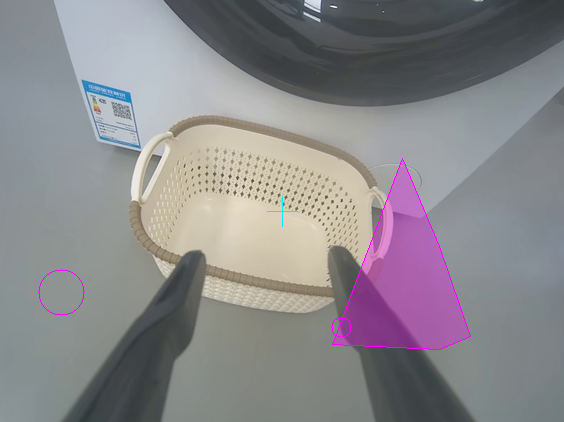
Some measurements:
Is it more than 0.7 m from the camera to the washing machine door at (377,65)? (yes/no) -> No.
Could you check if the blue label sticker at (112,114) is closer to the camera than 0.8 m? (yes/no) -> Yes.
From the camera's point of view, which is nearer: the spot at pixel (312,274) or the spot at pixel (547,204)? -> The spot at pixel (312,274).
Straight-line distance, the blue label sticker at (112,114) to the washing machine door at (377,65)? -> 0.34 m.
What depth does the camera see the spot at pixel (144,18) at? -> 0.30 m.
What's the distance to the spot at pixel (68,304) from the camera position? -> 0.35 m.
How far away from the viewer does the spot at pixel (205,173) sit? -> 0.44 m.
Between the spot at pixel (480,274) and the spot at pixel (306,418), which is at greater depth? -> The spot at pixel (480,274).
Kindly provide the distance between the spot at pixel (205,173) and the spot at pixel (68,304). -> 0.23 m.
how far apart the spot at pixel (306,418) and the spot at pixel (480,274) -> 0.38 m.
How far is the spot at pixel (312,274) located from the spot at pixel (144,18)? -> 0.37 m.
